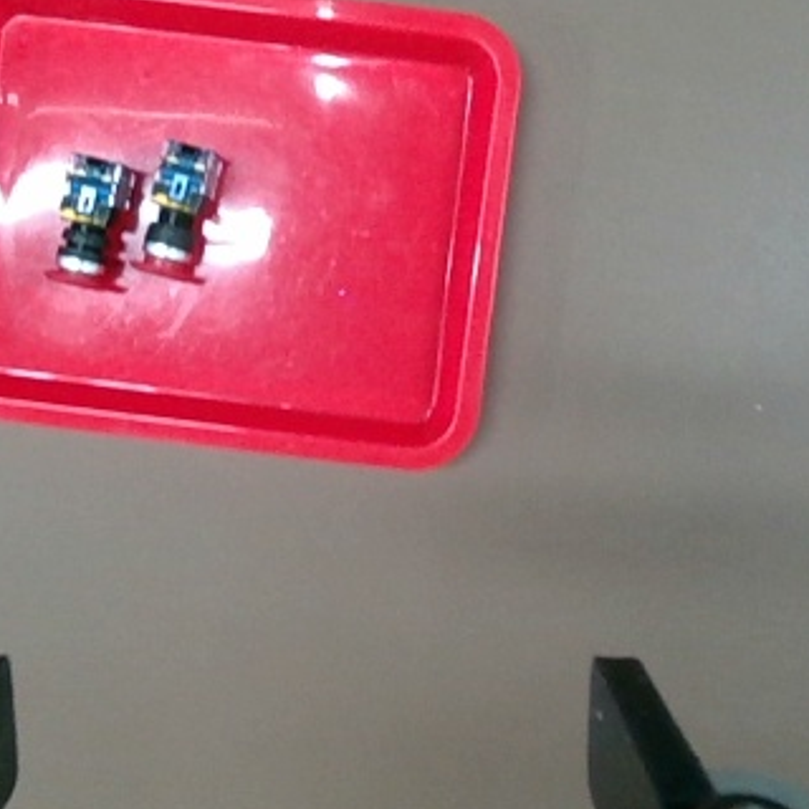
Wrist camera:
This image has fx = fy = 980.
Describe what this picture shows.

A red tray holding two small components with black, blue and metallic parts sits on a plain grey-brown surface, with dark gripper fingers visible at the bottom edges.

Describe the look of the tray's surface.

It is smooth and glossy, with bright white reflections of light.

What's the distance from my viewpoint to the red tray at 221,413? Tell me briefly.

Depth: 588 mm.

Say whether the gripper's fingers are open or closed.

The fingers are open, spread wide apart.

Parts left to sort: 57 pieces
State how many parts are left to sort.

There are 57 pieces left to sort.

